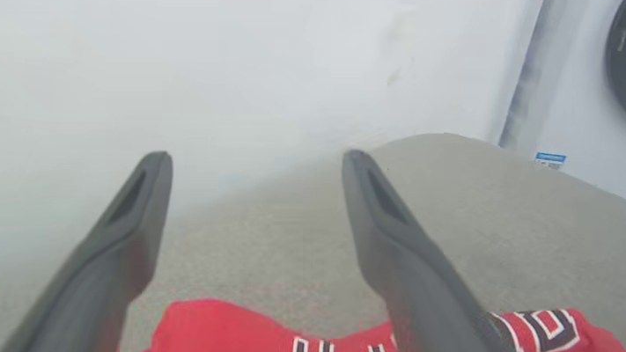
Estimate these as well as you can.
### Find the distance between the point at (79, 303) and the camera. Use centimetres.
Approx. 6.7 centimetres.

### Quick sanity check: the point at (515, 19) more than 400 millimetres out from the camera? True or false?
True.

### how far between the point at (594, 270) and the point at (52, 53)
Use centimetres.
Approx. 57.1 centimetres.

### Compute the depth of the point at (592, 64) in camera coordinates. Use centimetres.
Approx. 99.4 centimetres.

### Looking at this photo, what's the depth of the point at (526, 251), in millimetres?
Approx. 438 millimetres.

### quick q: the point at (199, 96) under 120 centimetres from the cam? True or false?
True.

